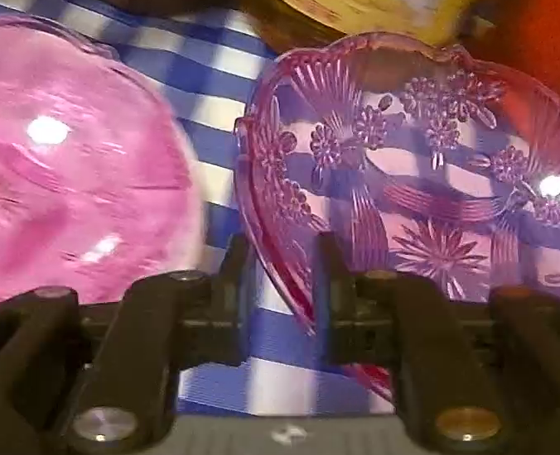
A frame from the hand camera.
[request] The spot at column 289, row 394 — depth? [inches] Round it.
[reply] Approximately 10in.
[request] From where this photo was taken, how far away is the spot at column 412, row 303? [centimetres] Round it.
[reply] Approximately 10cm.
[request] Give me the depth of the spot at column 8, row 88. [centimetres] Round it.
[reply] Approximately 29cm.
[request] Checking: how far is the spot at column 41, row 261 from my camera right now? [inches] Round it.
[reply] Approximately 10in.
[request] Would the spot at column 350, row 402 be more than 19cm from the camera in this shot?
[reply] Yes.
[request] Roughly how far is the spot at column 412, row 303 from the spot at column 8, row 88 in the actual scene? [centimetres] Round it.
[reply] Approximately 26cm.
